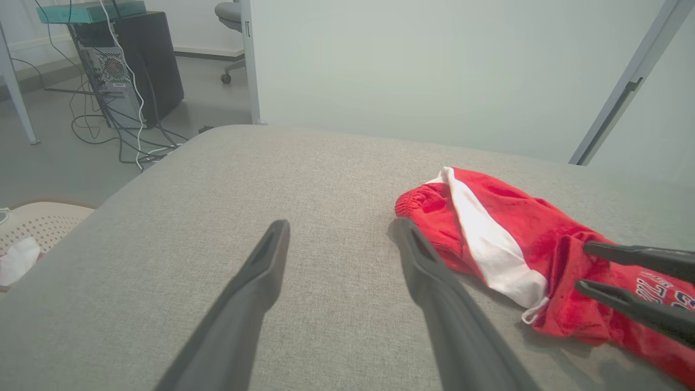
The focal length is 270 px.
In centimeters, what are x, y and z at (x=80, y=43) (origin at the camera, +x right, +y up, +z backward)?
(-110.5, 69.2, -103.3)

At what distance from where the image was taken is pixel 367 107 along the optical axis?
30.87 inches

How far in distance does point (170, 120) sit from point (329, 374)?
175.1cm

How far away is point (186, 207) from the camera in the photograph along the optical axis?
0.305 meters

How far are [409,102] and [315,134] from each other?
0.394 m

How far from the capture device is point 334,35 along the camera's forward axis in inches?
26.74

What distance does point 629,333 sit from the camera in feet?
0.678

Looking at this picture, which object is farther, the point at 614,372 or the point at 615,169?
the point at 615,169

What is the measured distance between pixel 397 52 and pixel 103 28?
1.188 metres

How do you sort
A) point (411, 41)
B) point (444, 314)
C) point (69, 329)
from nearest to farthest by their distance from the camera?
point (444, 314)
point (69, 329)
point (411, 41)

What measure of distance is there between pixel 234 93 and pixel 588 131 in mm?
2014

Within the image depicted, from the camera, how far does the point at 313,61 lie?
0.725m

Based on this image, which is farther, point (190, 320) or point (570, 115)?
point (570, 115)

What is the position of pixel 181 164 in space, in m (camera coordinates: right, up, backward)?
(-0.244, 0.065, -0.389)

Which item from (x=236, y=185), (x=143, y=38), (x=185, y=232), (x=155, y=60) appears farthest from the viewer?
(x=155, y=60)

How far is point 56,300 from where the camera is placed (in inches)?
8.54

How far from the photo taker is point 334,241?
274 millimetres

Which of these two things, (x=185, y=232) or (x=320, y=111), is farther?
(x=320, y=111)

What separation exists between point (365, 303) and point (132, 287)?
203 mm

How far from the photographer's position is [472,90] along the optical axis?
714 millimetres

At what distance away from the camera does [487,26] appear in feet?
2.042

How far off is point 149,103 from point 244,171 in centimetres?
129.7

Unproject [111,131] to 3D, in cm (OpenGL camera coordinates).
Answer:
(-118.6, 39.5, -130.1)
